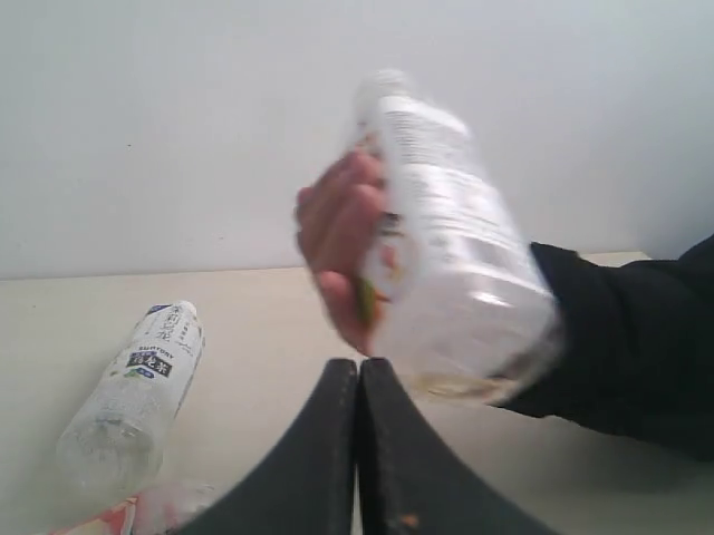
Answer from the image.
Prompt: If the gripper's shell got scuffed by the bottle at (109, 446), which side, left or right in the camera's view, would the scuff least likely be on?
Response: right

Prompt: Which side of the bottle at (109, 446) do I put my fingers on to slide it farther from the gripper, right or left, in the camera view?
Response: right

